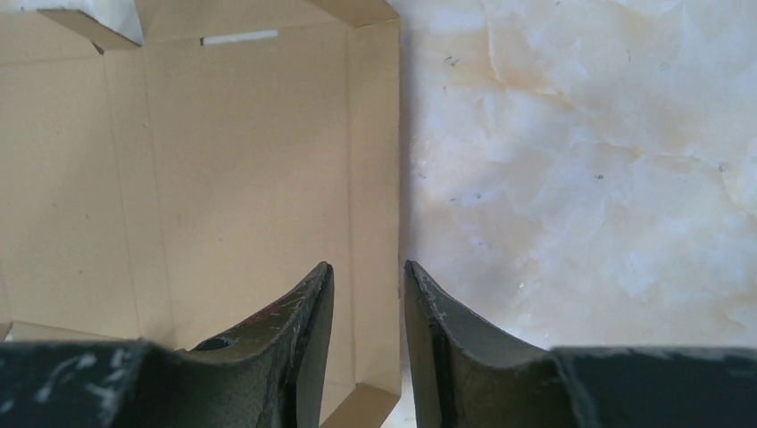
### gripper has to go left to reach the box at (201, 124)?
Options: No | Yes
Yes

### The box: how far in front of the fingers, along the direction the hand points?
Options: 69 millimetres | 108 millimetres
108 millimetres

